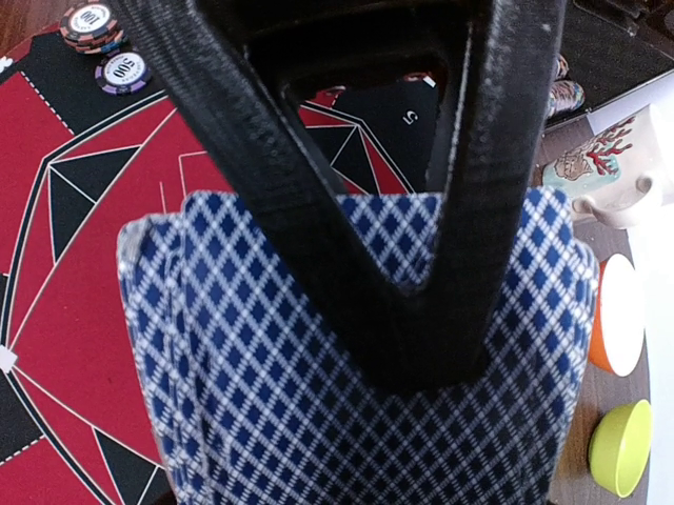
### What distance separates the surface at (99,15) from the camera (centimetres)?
approximately 15.1 centimetres

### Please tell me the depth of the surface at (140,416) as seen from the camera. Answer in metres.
approximately 0.150 metres

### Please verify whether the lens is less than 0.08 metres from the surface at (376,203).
yes

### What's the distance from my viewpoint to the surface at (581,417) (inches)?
approximately 11.5 inches

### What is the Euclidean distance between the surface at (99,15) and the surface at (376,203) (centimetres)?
approximately 22.7 centimetres

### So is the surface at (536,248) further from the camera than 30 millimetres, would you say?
yes

